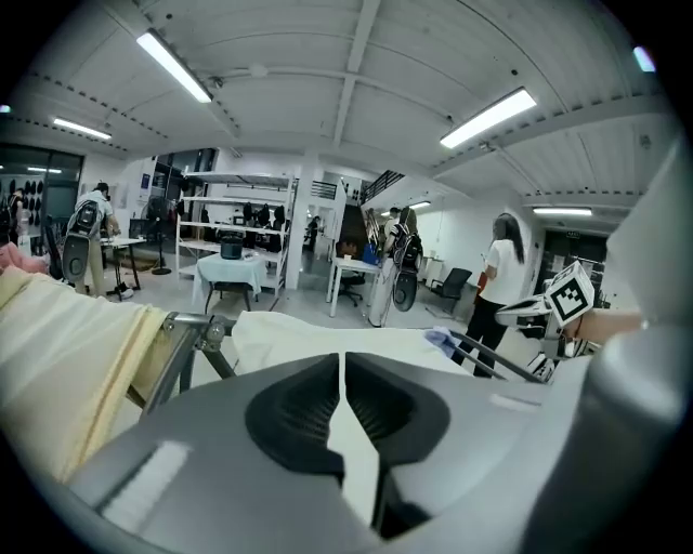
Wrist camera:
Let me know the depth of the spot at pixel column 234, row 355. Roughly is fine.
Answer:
About 4 feet
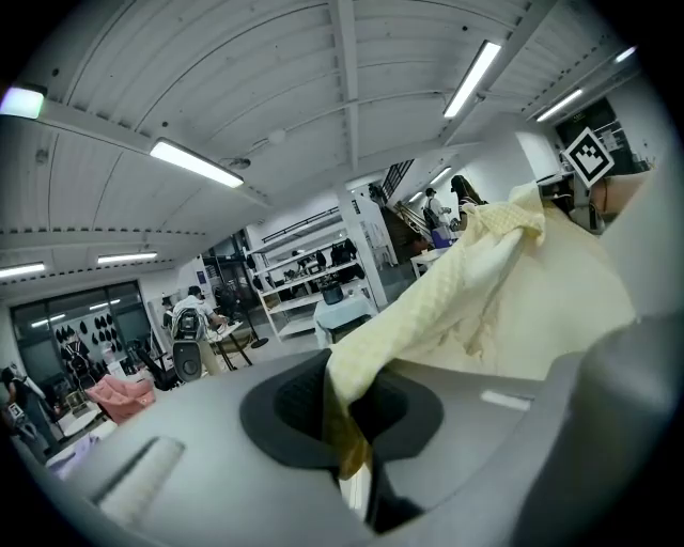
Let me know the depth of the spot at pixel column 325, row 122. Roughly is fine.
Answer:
About 5 feet
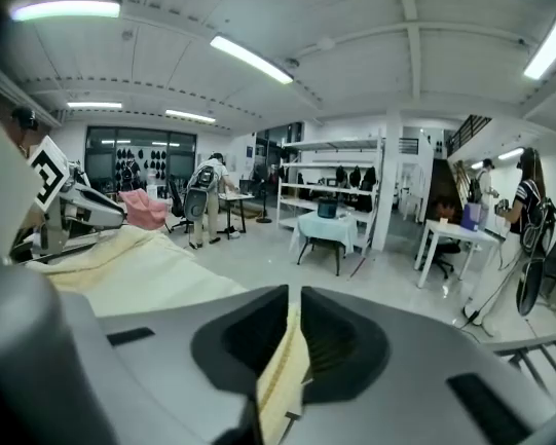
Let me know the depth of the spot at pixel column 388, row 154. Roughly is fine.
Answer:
About 7 feet
